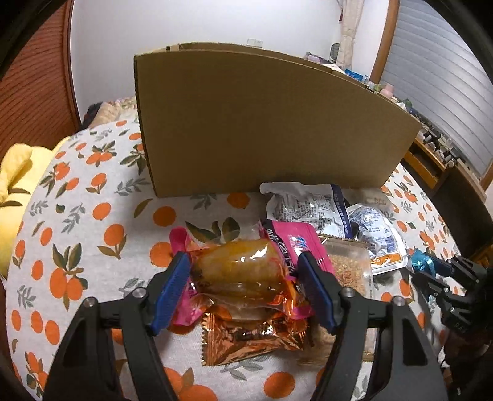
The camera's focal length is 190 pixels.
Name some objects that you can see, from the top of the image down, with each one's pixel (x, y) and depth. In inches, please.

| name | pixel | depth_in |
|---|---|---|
| cardboard box | [216, 118] | 4.4 |
| white plastic packet | [323, 206] | 6.1 |
| white plastic packet | [387, 250] | 5.4 |
| clear cracker packet | [350, 259] | 4.9 |
| shiny brown wrapped snack | [223, 342] | 3.5 |

